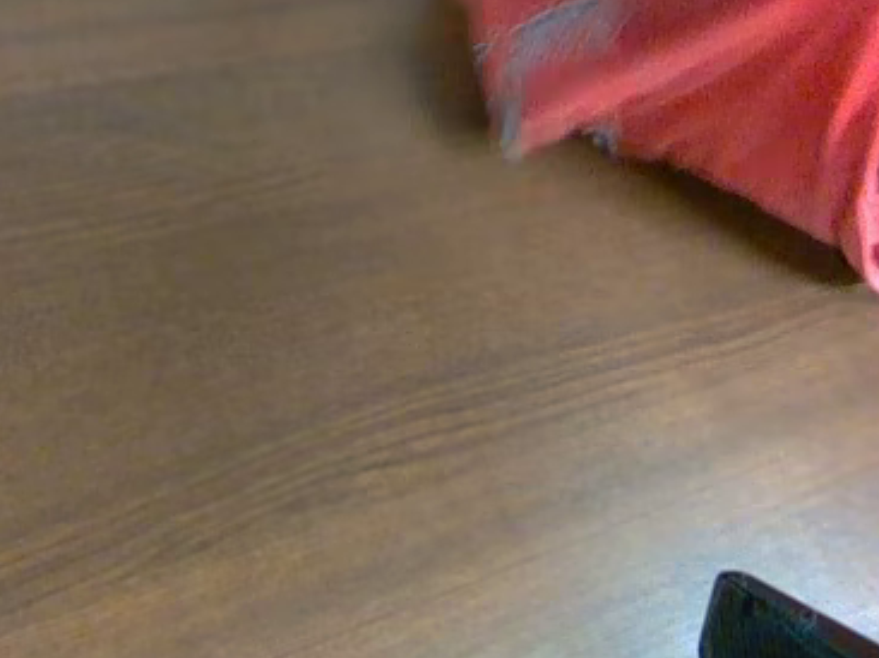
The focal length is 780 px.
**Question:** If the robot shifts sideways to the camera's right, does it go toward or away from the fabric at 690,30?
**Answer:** Toward

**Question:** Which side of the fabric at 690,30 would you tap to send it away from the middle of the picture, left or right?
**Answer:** Left

